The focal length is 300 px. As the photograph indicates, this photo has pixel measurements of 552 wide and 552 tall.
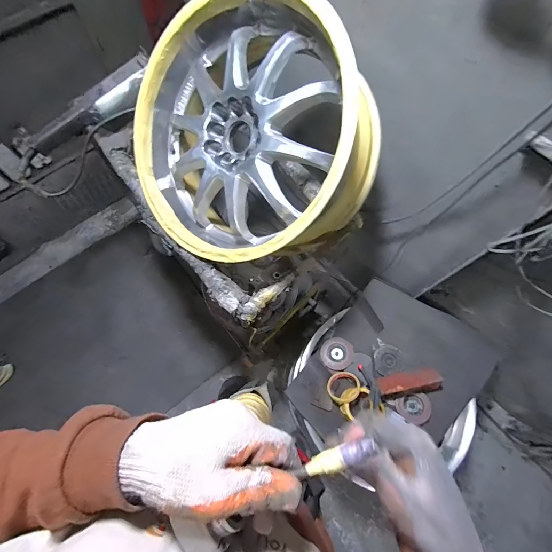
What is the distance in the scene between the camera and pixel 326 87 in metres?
0.490

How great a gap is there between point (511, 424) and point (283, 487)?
49.75 inches

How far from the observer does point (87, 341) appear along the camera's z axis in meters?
1.250

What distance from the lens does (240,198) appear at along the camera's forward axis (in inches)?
22.80

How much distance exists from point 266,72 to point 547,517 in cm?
159.7

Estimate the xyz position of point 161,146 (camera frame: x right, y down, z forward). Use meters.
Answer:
(-0.255, -0.289, 0.671)

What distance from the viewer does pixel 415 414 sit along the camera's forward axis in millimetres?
799

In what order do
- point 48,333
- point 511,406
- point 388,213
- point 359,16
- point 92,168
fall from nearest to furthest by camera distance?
point 359,16, point 388,213, point 511,406, point 48,333, point 92,168

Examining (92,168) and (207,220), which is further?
(92,168)

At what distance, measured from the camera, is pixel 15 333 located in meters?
1.224

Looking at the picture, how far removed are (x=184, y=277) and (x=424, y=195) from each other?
1001 mm

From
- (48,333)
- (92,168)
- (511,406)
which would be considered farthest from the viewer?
(92,168)

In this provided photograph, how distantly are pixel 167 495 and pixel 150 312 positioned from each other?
1210 mm

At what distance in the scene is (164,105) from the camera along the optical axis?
0.645m

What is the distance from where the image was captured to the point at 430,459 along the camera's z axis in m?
0.255

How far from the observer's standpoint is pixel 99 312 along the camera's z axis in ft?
4.251

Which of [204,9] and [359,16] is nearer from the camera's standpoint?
[204,9]

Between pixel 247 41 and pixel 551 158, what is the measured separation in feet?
1.806

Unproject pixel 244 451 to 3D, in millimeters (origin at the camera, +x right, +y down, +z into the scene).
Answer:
(-23, 128, 219)

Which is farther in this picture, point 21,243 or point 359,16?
point 21,243

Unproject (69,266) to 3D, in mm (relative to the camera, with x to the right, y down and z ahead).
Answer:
(-930, -42, 1358)

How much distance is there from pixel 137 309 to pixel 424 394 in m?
1.132

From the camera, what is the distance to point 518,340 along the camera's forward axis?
2.748ft
